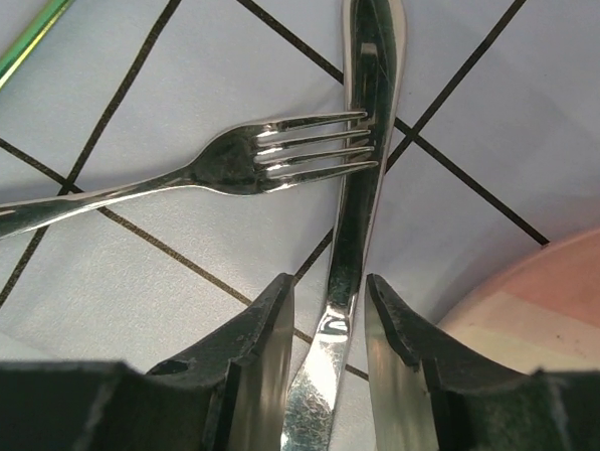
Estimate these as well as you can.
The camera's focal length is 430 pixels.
lens-to-pixel 238,308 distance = 16.3 cm
Euclidean distance pixel 433,195 to pixel 303,96 = 5.4 cm
depth of pixel 303,96 = 13.8 cm
distance from pixel 296,206 to pixel 589,251 = 10.1 cm
distance from camera to pixel 50,84 = 14.2 cm
viewer distance to pixel 589,251 = 13.8 cm
pixel 296,206 depth from viewpoint = 14.9 cm
pixel 43,15 depth from viewpoint = 13.4 cm
